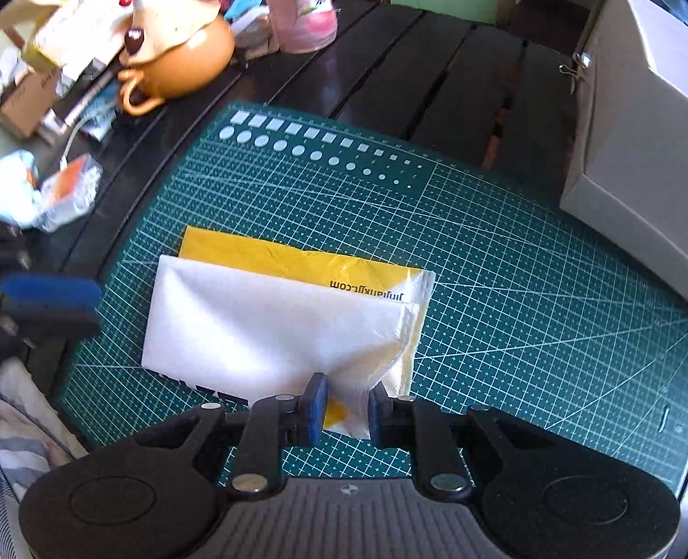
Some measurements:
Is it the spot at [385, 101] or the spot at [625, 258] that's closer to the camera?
spot at [625, 258]

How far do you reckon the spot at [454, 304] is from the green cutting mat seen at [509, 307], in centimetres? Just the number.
3.3

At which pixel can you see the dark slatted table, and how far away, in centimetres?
[441, 80], 24.8 centimeters

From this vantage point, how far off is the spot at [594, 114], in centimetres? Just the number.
15.2

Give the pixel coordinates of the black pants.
Not found.

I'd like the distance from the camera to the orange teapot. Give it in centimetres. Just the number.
22.6

